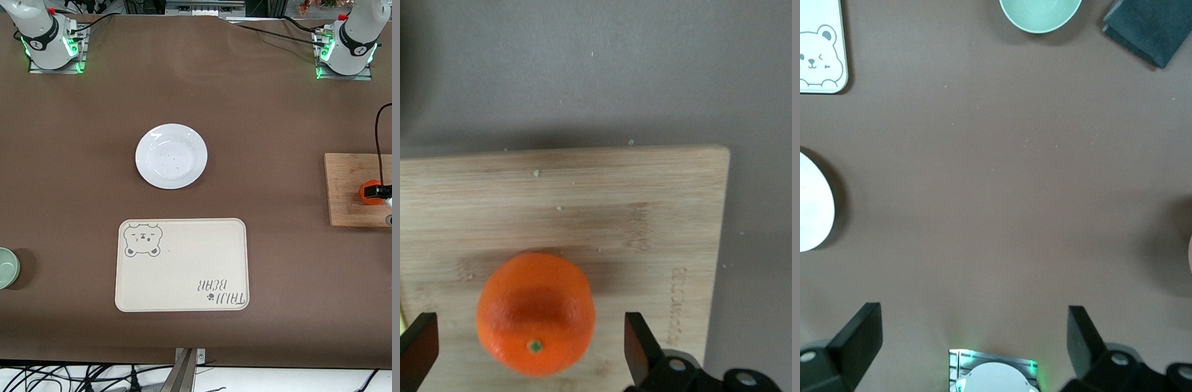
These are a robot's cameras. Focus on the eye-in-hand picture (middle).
From the image, the width of the orange at [535, 314] is estimated at 6.9 cm.
